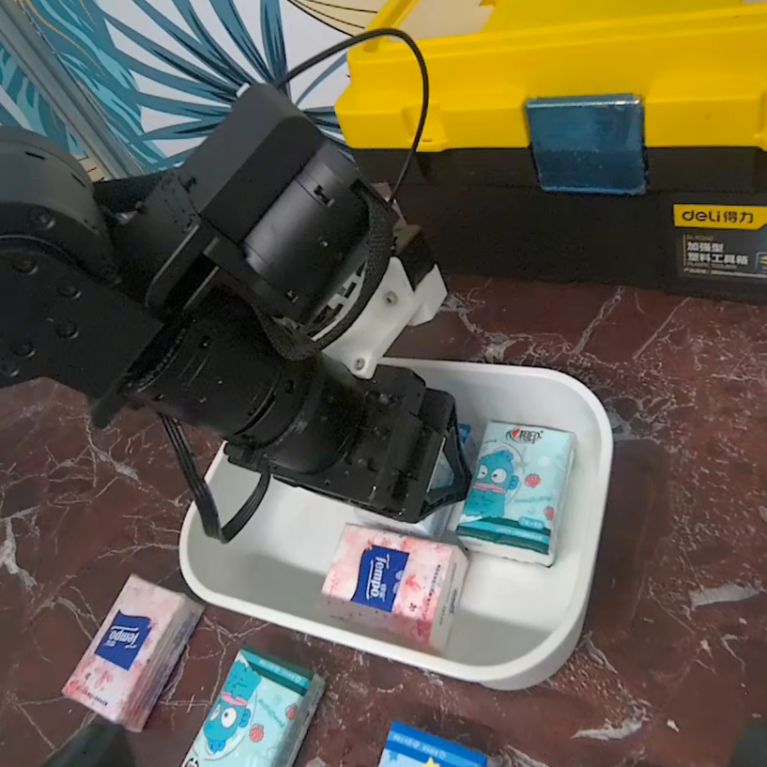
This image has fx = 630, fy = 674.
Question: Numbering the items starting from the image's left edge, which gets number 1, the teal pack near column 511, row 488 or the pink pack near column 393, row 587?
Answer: the pink pack

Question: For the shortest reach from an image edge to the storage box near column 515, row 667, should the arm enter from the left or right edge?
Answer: right

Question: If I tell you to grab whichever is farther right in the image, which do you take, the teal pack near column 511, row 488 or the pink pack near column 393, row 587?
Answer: the teal pack

